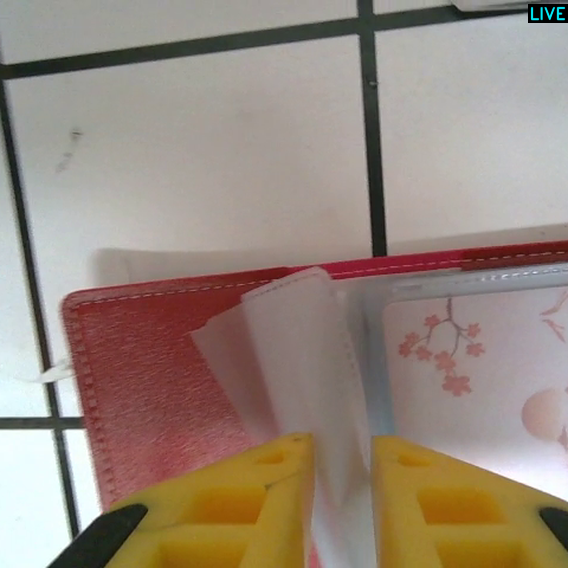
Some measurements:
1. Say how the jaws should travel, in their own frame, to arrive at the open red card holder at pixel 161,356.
Left by 44 millimeters / up by 6 millimeters / forward by 26 millimeters
